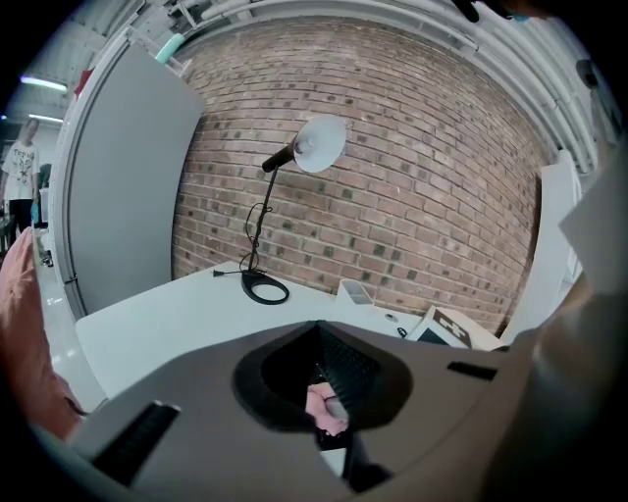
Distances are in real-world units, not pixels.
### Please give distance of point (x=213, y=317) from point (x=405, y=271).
Around 66.6 cm

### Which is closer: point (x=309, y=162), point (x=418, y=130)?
Point (x=309, y=162)

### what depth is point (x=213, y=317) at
Around 28.6 cm

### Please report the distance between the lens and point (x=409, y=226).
Around 52.1 cm

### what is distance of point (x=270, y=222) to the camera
Around 57.6 cm

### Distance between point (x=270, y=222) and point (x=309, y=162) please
Around 29.1 cm

